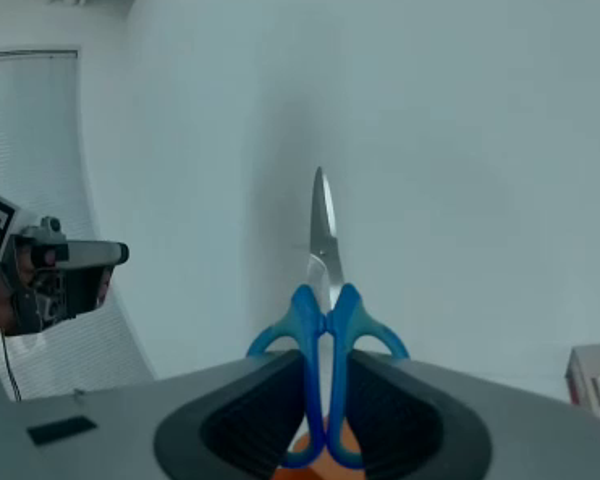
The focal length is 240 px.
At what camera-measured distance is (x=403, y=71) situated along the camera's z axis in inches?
12.69

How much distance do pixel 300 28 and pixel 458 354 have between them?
744mm

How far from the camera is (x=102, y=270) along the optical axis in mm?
269

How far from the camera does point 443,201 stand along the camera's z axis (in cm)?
34.7

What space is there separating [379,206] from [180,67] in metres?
0.855

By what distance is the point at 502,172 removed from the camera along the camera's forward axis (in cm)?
27.6

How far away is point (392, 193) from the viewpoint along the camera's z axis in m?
0.401

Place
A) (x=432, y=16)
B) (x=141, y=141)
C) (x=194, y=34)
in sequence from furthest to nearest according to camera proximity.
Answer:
(x=141, y=141) → (x=194, y=34) → (x=432, y=16)

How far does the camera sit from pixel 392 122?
36.2 cm

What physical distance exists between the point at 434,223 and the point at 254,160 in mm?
450

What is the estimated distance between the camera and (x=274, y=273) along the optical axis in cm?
68.5

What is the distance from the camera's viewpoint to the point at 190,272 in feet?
3.513

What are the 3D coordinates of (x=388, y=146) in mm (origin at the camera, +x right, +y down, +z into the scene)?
(149, -160, 380)

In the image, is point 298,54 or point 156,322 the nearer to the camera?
point 298,54

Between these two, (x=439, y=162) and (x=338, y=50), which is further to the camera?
(x=338, y=50)

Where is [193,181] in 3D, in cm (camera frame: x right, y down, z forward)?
(-38.4, -20.5, 83.6)

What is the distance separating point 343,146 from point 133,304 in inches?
55.87

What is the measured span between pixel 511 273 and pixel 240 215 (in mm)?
663

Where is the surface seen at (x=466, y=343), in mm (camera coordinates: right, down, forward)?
(311, 201, 382)

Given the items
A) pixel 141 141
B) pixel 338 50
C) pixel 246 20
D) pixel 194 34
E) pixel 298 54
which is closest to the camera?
pixel 338 50

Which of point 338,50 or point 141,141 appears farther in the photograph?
point 141,141

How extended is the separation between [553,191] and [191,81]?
3.180 ft

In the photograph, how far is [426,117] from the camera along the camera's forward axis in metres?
0.324
